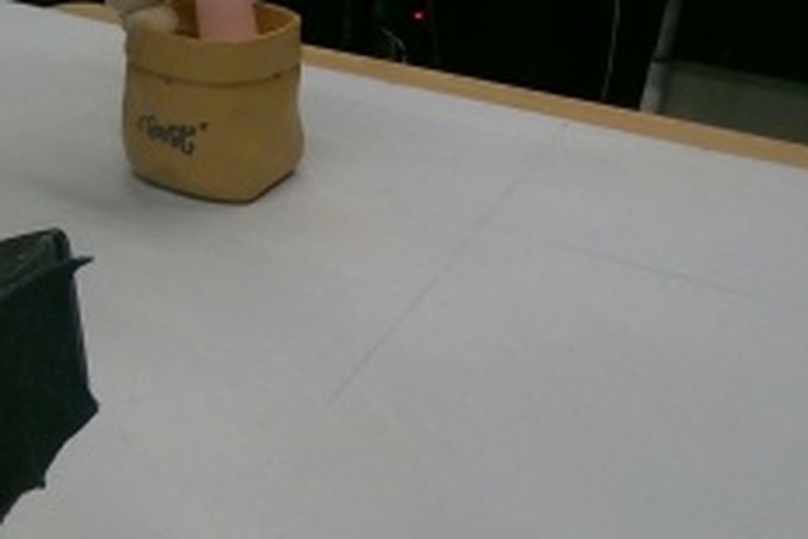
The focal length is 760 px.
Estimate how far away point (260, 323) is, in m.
0.270
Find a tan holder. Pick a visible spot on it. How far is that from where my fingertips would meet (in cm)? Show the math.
Where the fingertips would meet: pixel (450, 278), depth ≈ 11.2 cm
Tan holder: pixel (215, 134), depth ≈ 32.5 cm
Ahead = object depth - fingertip depth = 32.5 - 11.2 = 21.3 cm
Right of the fingertips ≈ -8.4 cm
Down from the fingertips ≈ -4.9 cm
Distance = sqrt(ahead^2 + right^2 + down^2) = sqrt(21.3^2 + (-8.4)^2 + (-4.9)^2) = 23.4 cm
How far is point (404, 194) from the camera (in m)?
0.361
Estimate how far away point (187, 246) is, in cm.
31.3
